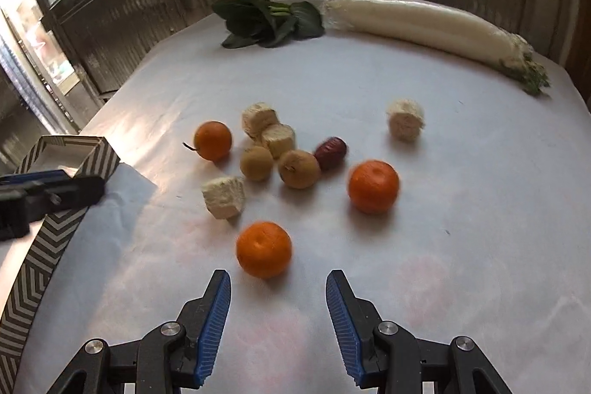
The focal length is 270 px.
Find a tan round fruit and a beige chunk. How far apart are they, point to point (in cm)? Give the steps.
Tan round fruit: pixel (299, 168), depth: about 16.8 cm
Beige chunk: pixel (224, 197), depth: about 16.5 cm
Difference in the image plane: about 5.0 cm
Depth difference = 16.8 - 16.5 = 0.3 cm
Total distance = sqrt(difference in the image plane^2 + depth difference^2) = sqrt(5.0^2 + 0.3^2) = 5.0 cm
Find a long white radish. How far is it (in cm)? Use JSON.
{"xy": [419, 22], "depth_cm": 24.5}
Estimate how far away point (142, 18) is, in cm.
56.4
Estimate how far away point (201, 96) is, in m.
0.281
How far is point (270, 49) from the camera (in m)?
0.318
